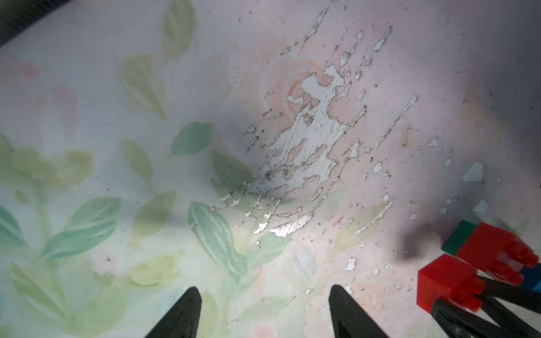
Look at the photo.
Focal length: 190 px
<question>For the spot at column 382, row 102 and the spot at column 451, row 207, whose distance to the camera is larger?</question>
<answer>spot at column 451, row 207</answer>
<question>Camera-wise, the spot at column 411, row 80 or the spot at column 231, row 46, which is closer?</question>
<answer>spot at column 231, row 46</answer>
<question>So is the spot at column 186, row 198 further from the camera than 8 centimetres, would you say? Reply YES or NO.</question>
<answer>YES</answer>
